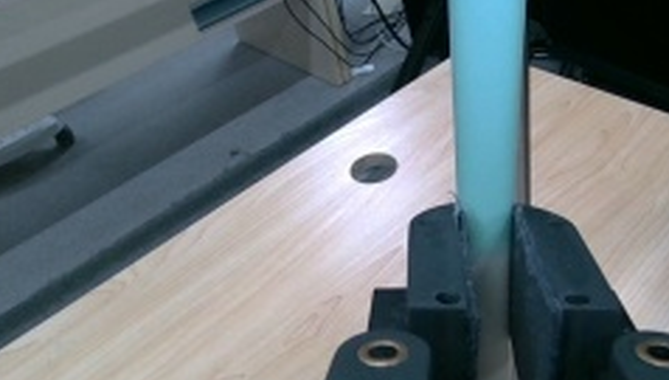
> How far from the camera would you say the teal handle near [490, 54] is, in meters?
0.083 m
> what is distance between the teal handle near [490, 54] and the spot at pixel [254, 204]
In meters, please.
0.561 m
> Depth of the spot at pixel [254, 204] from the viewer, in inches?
25.0 in
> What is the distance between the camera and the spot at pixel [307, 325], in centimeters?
49.9 cm
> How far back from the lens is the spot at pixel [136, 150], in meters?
2.057 m
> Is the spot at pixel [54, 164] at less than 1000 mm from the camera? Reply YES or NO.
NO
